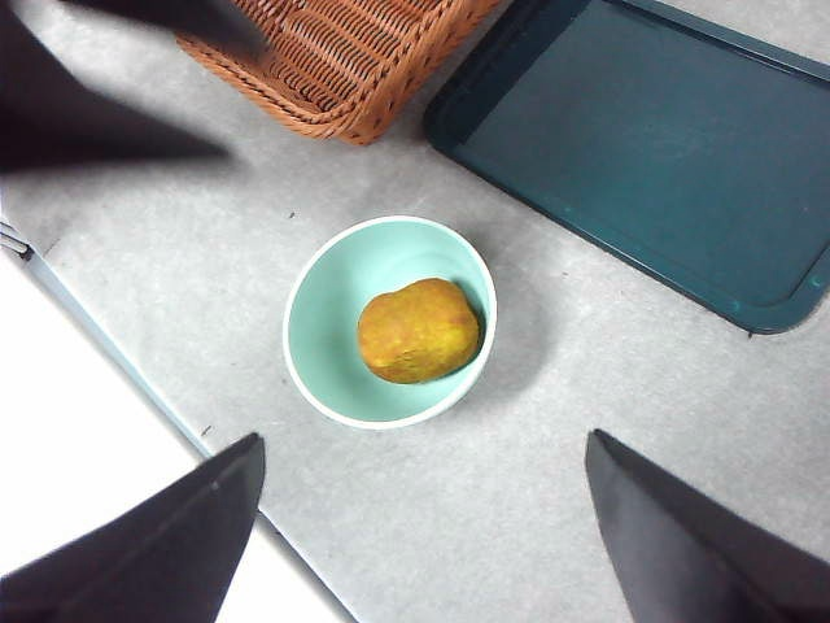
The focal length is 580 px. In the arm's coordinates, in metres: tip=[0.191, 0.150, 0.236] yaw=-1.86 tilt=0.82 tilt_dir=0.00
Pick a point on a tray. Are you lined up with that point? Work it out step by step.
Tray: at (650, 142)
Going straight down, the gripper lands at: (542, 519)
Gap right in the image: about 0.082 m
Gap up in the image: about 0.218 m
Image right, in the arm's axes = (cos(yaw), sin(yaw)) = (cos(-1.86), sin(-1.86)) = (-0.285, -0.958)
Image up, in the arm's axes = (-sin(yaw), cos(yaw)) = (0.958, -0.285)
Move = gap right * image right + gap up * image up = 0.082 * (-0.285, -0.958) + 0.218 * (0.958, -0.285) = (0.185, -0.141) m
Target = tip + move = (0.191, 0.150) + (0.185, -0.141) = (0.376, 0.009) m
Length of the move = sqrt(0.185^2 + (-0.141)^2) = 0.233 m
Lined up (within 0.02 m)? 0.233 >= 0.02, so no
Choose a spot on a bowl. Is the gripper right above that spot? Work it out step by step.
Bowl: at (326, 326)
Going straight down, the gripper lands at: (542, 519)
Gap right in the image: about -0.118 m
Gap up in the image: about 0.109 m
Image right, in the arm's axes = (cos(yaw), sin(yaw)) = (cos(-1.86), sin(-1.86)) = (-0.285, -0.958)
Image up, in the arm's axes = (-sin(yaw), cos(yaw)) = (0.958, -0.285)
Move = gap right * image right + gap up * image up = -0.118 * (-0.285, -0.958) + 0.109 * (0.958, -0.285) = (0.138, 0.082) m
Target = tip + move = (0.191, 0.150) + (0.138, 0.082) = (0.329, 0.232) m
Length of the move = sqrt(0.138^2 + 0.082^2) = 0.161 m
Lined up (within 0.02 m)? 0.161 >= 0.02, so no
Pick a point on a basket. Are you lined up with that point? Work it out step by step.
Basket: at (336, 52)
Going straight down, the gripper lands at: (542, 519)
Gap right in the image: about -0.129 m
Gap up in the image: about 0.337 m
Image right, in the arm's axes = (cos(yaw), sin(yaw)) = (cos(-1.86), sin(-1.86)) = (-0.285, -0.958)
Image up, in the arm's axes = (-sin(yaw), cos(yaw)) = (0.958, -0.285)
Move = gap right * image right + gap up * image up = -0.129 * (-0.285, -0.958) + 0.337 * (0.958, -0.285) = (0.360, 0.028) m
Target = tip + move = (0.191, 0.150) + (0.360, 0.028) = (0.551, 0.178) m
Length of the move = sqrt(0.360^2 + 0.028^2) = 0.361 m
Lined up (within 0.02 m)? 0.361 >= 0.02, so no
